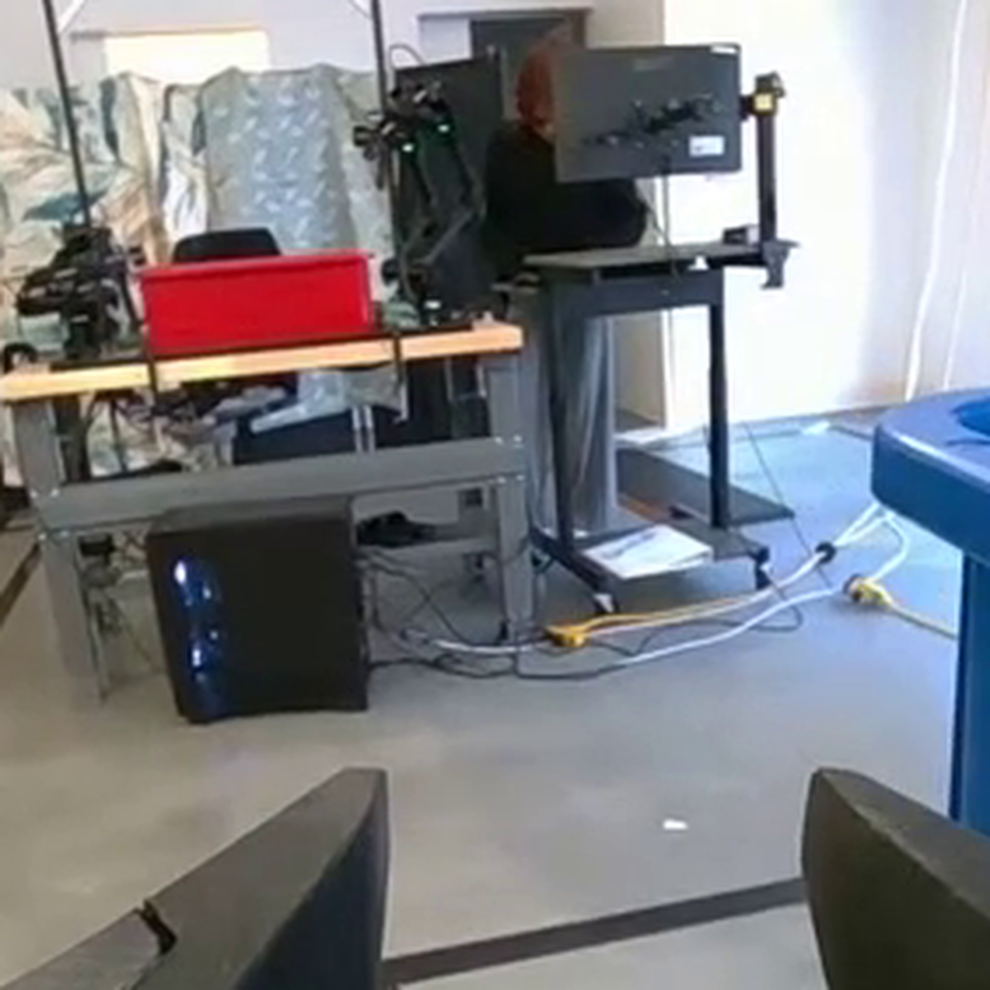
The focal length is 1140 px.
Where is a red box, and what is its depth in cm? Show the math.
Position in the image: (271, 302)
Opposite edges: (143, 313), (370, 292)
Apparent span = √((370 - 143)² + (313 - 292)²) = 228 px
True span ≈ 53.3 cm
Distance from the camera = focal length · true span / apparent span = 1140 · 53.3 / 228 = 266.5 cm
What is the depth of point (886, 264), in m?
5.079
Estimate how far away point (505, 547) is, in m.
3.077
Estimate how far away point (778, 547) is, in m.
3.671
